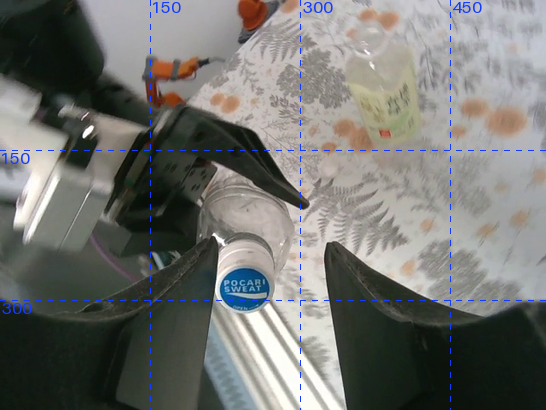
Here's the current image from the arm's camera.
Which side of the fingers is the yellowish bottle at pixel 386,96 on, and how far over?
Right by 106 mm
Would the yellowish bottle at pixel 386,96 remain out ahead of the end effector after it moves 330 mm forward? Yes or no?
No
